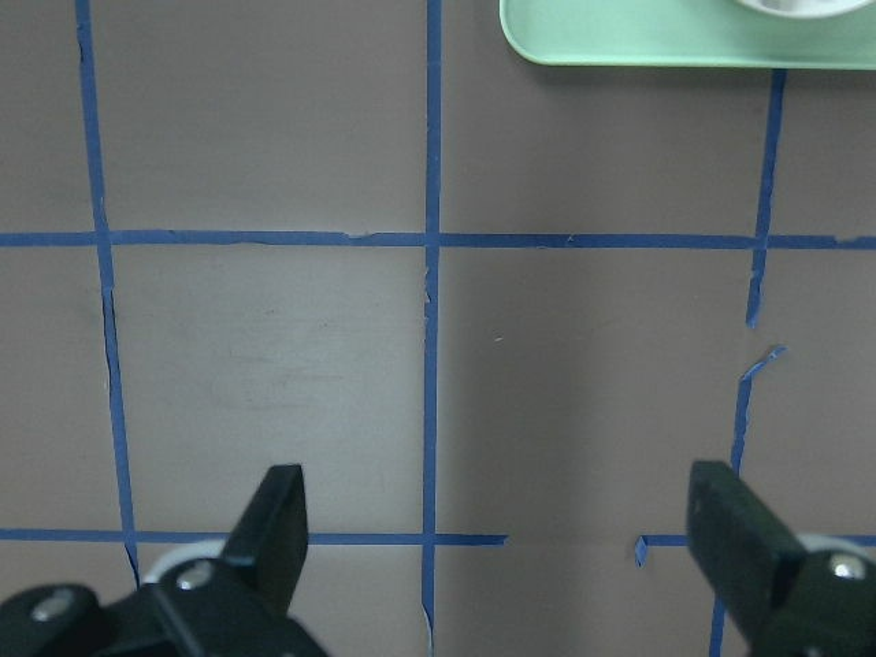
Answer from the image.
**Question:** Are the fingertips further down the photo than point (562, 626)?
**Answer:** No.

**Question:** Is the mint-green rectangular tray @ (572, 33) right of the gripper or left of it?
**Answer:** Right.

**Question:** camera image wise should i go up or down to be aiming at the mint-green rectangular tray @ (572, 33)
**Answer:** Shift up, then it points at the mint-green rectangular tray @ (572, 33).

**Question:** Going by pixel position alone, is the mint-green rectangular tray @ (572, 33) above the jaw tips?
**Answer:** Yes.

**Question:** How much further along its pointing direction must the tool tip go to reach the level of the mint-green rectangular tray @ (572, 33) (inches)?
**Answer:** Approximately 12.4 in.

